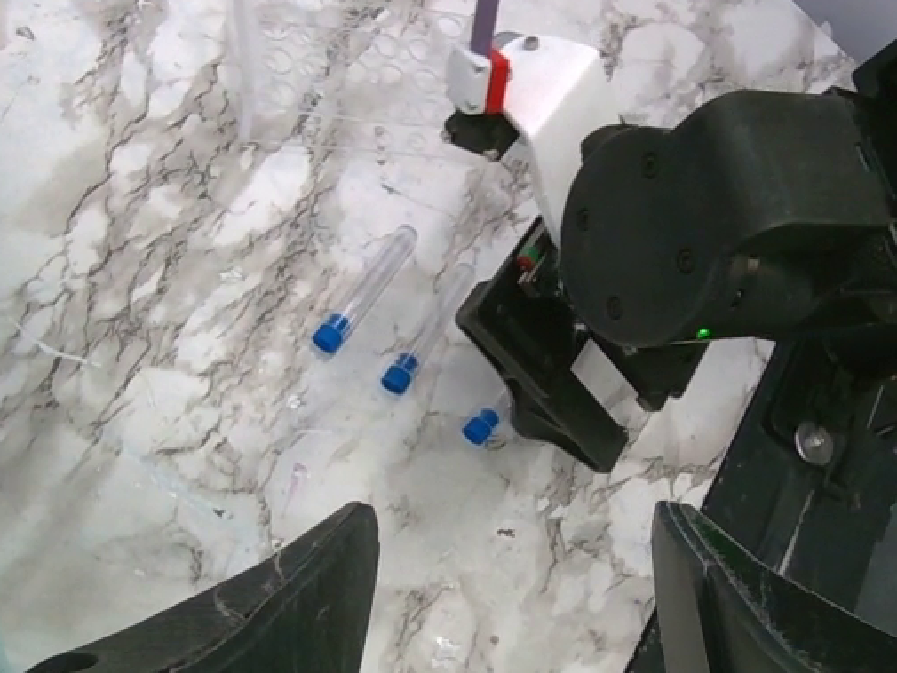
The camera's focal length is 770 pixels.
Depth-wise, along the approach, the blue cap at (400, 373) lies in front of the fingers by 183 mm.
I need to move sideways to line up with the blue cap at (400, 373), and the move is 68 mm left.
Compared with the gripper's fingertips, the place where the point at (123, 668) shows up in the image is lower.
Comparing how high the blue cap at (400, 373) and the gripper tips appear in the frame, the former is higher.
